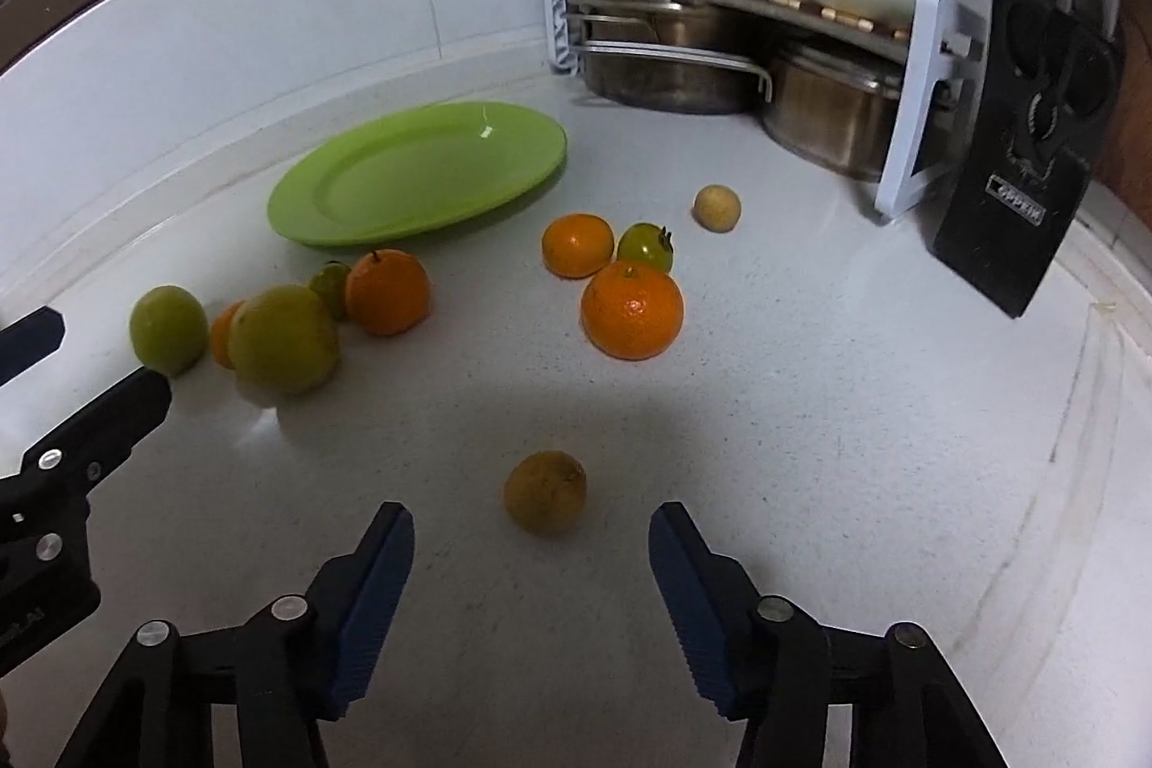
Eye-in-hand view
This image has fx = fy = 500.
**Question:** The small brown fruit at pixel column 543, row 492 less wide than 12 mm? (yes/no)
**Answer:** no

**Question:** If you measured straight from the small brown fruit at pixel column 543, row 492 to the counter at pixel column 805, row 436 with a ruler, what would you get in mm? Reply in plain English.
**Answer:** Around 109 mm.

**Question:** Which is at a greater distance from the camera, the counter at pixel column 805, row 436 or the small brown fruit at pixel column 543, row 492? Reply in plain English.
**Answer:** The counter is the more distant one.

